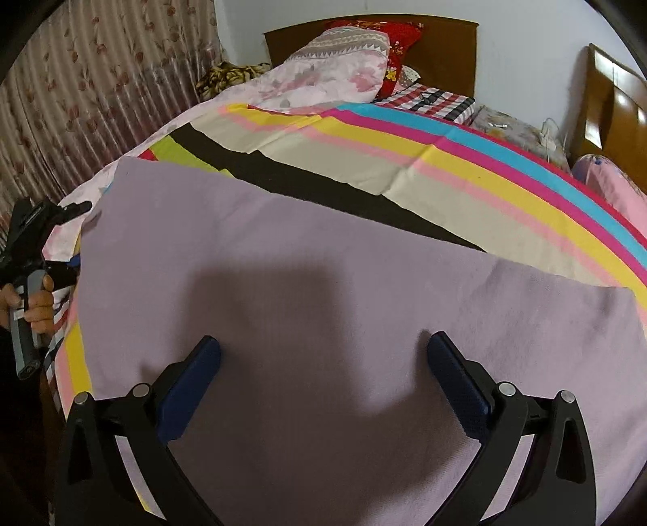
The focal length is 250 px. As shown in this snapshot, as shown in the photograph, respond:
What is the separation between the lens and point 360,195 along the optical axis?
0.630 ft

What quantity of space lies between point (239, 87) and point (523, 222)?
1368 millimetres

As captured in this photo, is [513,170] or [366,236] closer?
[366,236]

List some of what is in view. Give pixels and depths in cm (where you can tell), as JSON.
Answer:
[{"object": "lilac knit pants", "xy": [324, 283], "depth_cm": 13.1}, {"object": "red cushion", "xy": [400, 49]}, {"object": "striped bedspread", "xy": [505, 178], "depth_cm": 20.0}, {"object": "dark headboard", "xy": [445, 44]}, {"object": "curtain", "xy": [81, 80]}]

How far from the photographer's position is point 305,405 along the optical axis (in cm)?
9.7

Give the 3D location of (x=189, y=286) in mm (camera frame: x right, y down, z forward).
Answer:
(-85, 12, 140)

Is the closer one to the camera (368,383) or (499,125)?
(368,383)

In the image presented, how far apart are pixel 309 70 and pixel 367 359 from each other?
124.9 centimetres

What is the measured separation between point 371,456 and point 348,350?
0.051 meters

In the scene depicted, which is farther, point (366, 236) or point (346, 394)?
point (366, 236)

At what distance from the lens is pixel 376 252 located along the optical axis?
0.453 ft

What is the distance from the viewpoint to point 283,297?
129mm

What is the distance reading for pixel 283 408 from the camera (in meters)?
0.097

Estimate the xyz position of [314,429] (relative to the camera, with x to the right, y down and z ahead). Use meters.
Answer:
(-0.005, 0.068, 0.091)

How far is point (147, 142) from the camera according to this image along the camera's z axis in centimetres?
72.5

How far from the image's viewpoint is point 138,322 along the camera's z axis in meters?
0.129

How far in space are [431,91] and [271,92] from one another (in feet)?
2.599

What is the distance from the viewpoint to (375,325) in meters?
0.115
